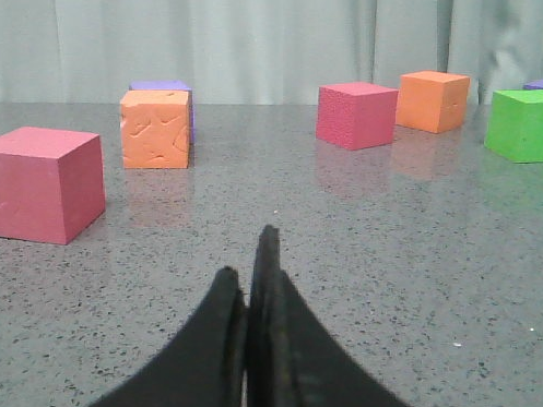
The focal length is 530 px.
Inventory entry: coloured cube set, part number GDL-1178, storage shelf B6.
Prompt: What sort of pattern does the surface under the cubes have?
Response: Fine grey speckles

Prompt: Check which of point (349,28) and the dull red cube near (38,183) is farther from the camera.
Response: point (349,28)

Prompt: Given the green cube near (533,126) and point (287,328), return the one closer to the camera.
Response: point (287,328)

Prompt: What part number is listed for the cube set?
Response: The part number listed is GDL-1178.

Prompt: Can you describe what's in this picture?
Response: Several colourful cubes sit spread out on a speckled grey surface, with a pale backdrop behind them and a dark gripper at the bottom.

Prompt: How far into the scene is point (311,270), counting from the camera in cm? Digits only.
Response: 33.4

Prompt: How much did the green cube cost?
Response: I can't tell what the green cube cost from a photo.

